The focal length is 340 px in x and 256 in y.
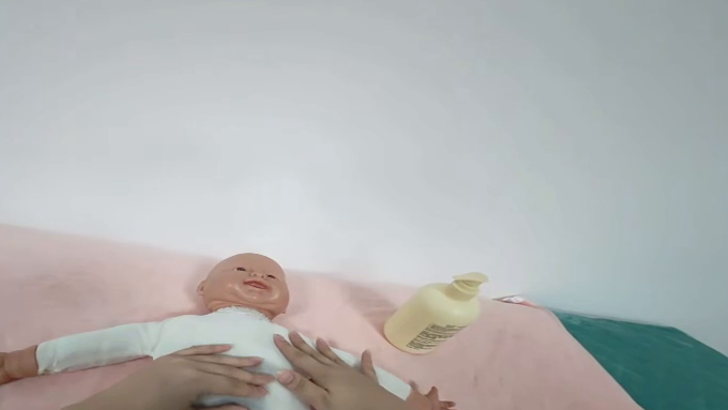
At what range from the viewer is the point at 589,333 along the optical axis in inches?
28.21

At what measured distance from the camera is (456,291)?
16.93 inches

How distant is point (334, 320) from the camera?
47.6cm

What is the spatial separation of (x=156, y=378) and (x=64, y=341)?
0.14 m

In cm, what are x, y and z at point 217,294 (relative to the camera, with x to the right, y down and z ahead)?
(-16.4, 13.5, 35.0)

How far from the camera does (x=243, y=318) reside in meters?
0.34

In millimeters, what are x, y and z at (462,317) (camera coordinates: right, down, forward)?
(113, 177, 430)

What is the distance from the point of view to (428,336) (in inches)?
17.33

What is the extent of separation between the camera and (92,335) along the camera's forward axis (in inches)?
9.77

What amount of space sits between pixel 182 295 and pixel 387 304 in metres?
0.34

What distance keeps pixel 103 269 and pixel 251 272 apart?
235 millimetres

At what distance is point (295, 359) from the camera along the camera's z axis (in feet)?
1.02

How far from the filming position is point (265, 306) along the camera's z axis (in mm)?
361

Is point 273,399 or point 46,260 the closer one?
point 273,399

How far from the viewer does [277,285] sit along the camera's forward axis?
1.251 feet

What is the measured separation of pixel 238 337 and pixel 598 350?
2.041 ft

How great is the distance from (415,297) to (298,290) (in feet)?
0.58

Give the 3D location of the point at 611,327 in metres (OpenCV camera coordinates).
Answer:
(0.458, 0.323, 0.788)

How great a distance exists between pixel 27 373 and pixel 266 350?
236 millimetres
